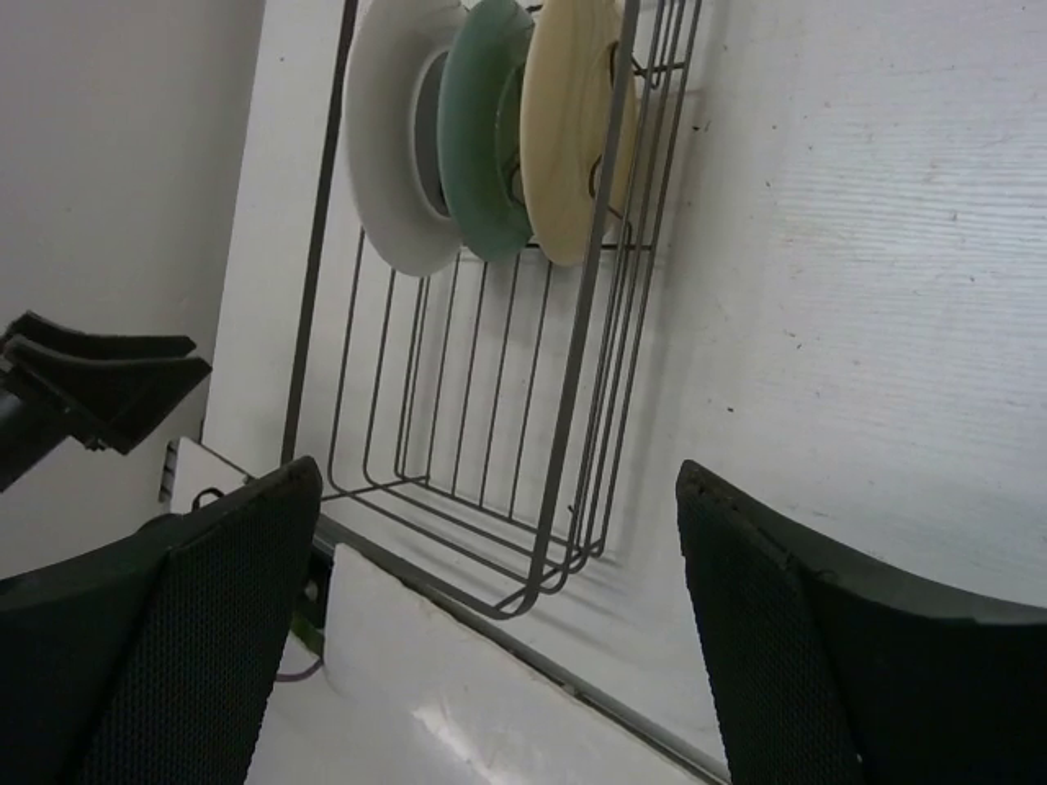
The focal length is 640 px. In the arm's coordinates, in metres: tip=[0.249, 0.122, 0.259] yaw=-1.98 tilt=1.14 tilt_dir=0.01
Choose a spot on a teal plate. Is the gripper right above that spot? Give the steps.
Teal plate: pixel (478, 115)
Going straight down, the gripper lands at: (823, 467)
Offset right in the image ~ -0.132 m
Offset up in the image ~ 0.189 m
Image right, in the arm's axes = (cos(yaw), sin(yaw)) = (cos(-1.98), sin(-1.98)) = (-0.398, -0.917)
Image up, in the arm's axes = (-sin(yaw), cos(yaw)) = (0.917, -0.398)
Move = offset right * image right + offset up * image up = -0.132 * (-0.398, -0.917) + 0.189 * (0.917, -0.398) = (0.226, 0.046) m
Target = tip + move = (0.249, 0.122) + (0.226, 0.046) = (0.475, 0.168) m
Distance to move = sqrt(0.226**2 + 0.046**2) = 0.231 m
Lined up (within 0.02 m)? 0.231 >= 0.02, so no
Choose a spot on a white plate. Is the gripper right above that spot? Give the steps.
White plate: pixel (401, 41)
Going straight down, the gripper lands at: (823, 467)
Offset right in the image ~ -0.169 m
Offset up in the image ~ 0.236 m
Image right, in the arm's axes = (cos(yaw), sin(yaw)) = (cos(-1.98), sin(-1.98)) = (-0.398, -0.917)
Image up, in the arm's axes = (-sin(yaw), cos(yaw)) = (0.917, -0.398)
Move = offset right * image right + offset up * image up = -0.169 * (-0.398, -0.917) + 0.236 * (0.917, -0.398) = (0.284, 0.061) m
Target = tip + move = (0.249, 0.122) + (0.284, 0.061) = (0.533, 0.183) m
Distance to move = sqrt(0.284**2 + 0.061**2) = 0.290 m
Lined up (within 0.02 m)? 0.290 >= 0.02, so no
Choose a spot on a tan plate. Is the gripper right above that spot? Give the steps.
Tan plate: pixel (565, 107)
Going straight down, the gripper lands at: (823, 467)
Offset right in the image ~ -0.074 m
Offset up in the image ~ 0.173 m
Image right, in the arm's axes = (cos(yaw), sin(yaw)) = (cos(-1.98), sin(-1.98)) = (-0.398, -0.917)
Image up, in the arm's axes = (-sin(yaw), cos(yaw)) = (0.917, -0.398)
Move = offset right * image right + offset up * image up = -0.074 * (-0.398, -0.917) + 0.173 * (0.917, -0.398) = (0.188, -0.001) m
Target = tip + move = (0.249, 0.122) + (0.188, -0.001) = (0.437, 0.121) m
Distance to move = sqrt(0.188**2 + (-0.001)**2) = 0.188 m
Lined up (within 0.02 m)? 0.188 >= 0.02, so no
